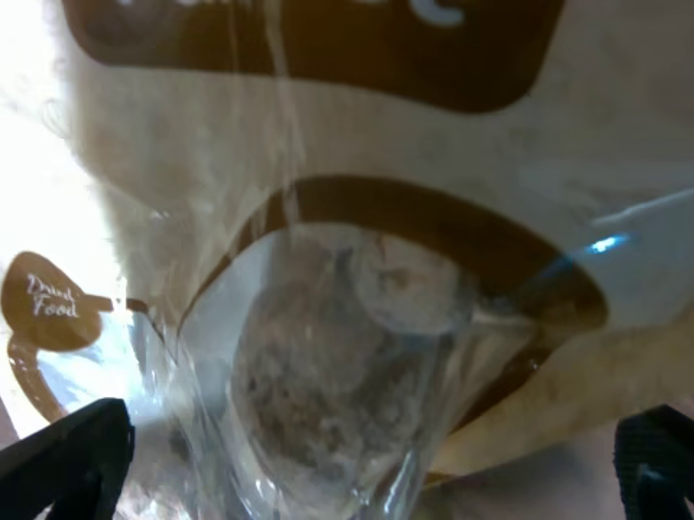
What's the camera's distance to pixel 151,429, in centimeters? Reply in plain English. The range from the camera to pixel 151,429 is 9.1 cm.
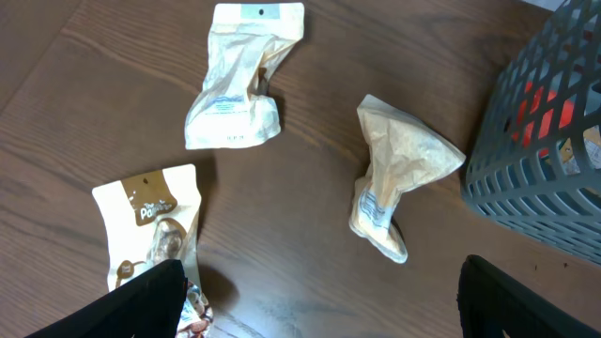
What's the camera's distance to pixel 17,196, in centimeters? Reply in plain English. The range from the camera to pixel 17,196 is 41.6 cm.
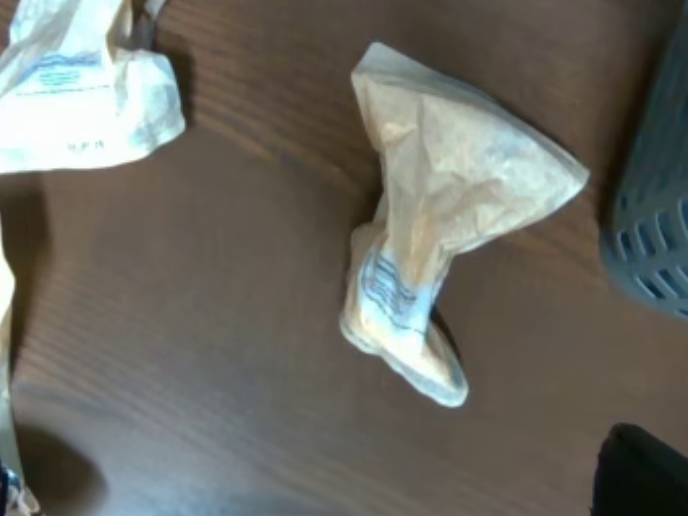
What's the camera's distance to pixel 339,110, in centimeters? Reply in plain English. The range from the camera to pixel 339,110 is 43.0 cm.
